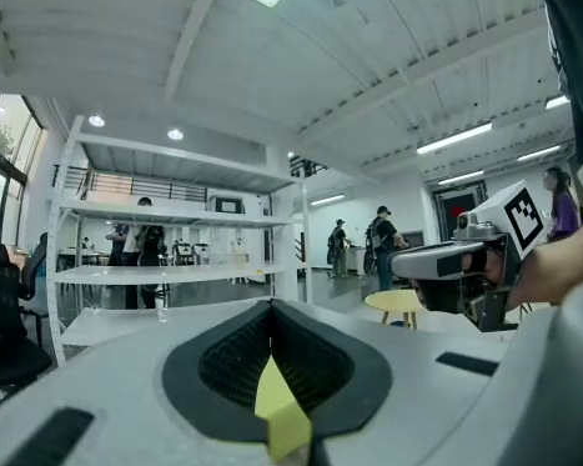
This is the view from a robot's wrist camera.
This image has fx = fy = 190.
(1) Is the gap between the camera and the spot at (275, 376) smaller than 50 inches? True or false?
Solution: True.
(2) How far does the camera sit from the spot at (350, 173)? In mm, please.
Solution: 3784 millimetres.
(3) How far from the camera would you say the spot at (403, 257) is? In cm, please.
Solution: 20.1 centimetres.
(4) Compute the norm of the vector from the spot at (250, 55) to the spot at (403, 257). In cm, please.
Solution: 203.4 centimetres.
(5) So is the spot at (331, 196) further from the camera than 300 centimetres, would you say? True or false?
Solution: True.
